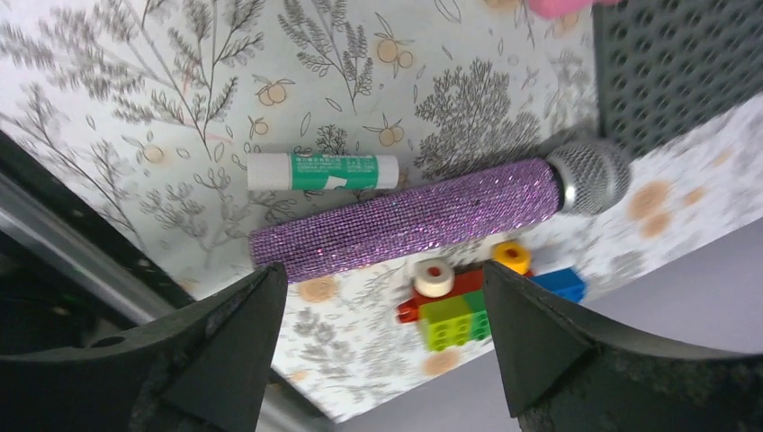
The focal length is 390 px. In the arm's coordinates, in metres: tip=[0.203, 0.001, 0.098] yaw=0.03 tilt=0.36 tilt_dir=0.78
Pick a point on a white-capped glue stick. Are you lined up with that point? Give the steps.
White-capped glue stick: at (279, 171)
Spot straight below the gripper: (345, 170)
Offset right in the picture ≈ -0.034 m
Offset up in the picture ≈ 0.005 m
Picture right, in the arm's axes = (cos(yaw), sin(yaw)) = (cos(0.03), sin(0.03)) = (1.000, 0.030)
Picture up, in the arm's axes = (-sin(yaw), cos(yaw)) = (-0.030, 1.000)
Move = offset right × picture right + offset up × picture up = -0.034 × (1.000, 0.030) + 0.005 × (-0.030, 1.000) = (-0.034, 0.004) m
Target = tip + move = (0.203, 0.001) + (-0.034, 0.004) = (0.169, 0.005) m
Length of the move = √((-0.034)² + 0.004²) = 0.034 m
Lined up (within 0.02 m)? 0.034 ≥ 0.02, so no
